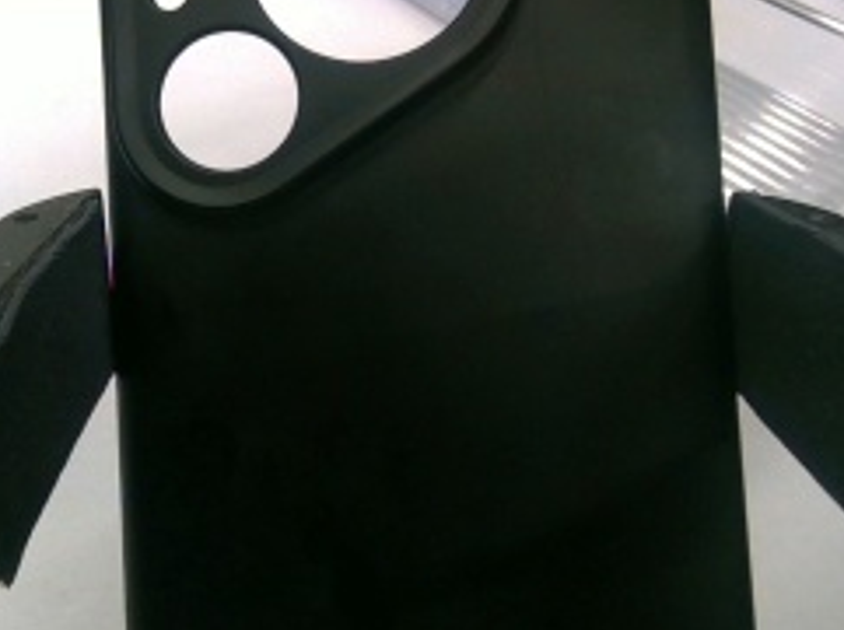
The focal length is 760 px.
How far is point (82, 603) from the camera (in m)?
0.151
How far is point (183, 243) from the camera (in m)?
0.083
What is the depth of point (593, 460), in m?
0.079
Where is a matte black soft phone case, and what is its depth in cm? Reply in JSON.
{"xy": [432, 456], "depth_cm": 8.0}
